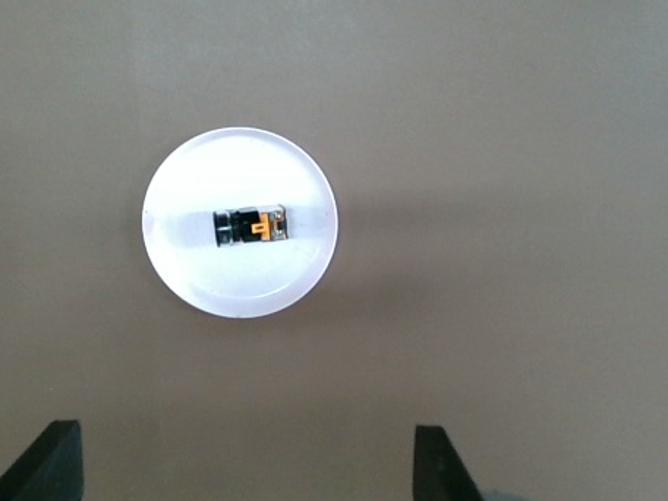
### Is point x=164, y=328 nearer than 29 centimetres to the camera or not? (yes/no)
no

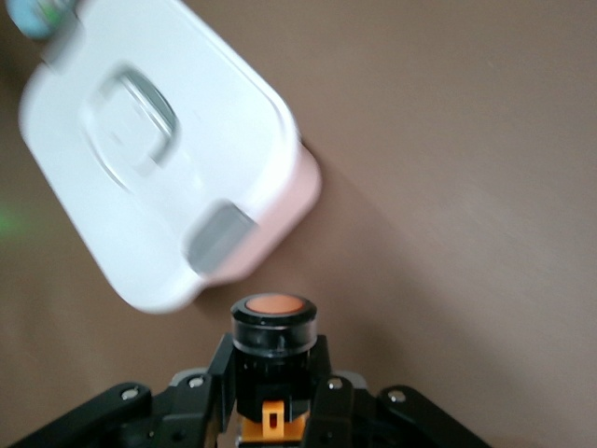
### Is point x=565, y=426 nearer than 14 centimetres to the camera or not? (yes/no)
no

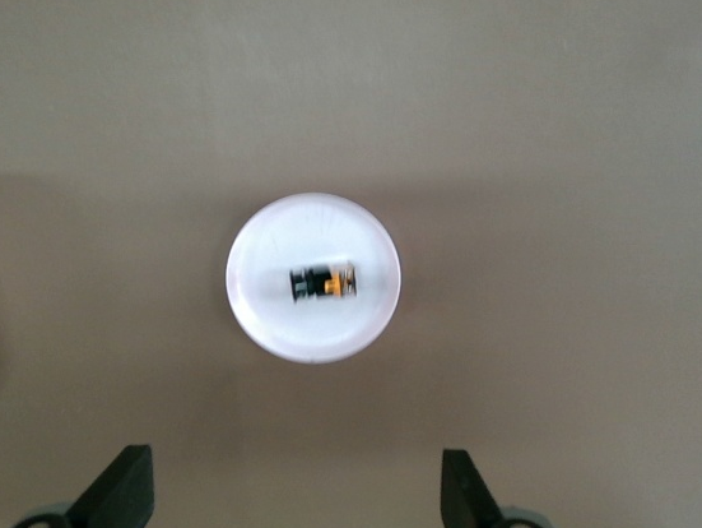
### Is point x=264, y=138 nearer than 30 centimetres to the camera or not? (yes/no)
no

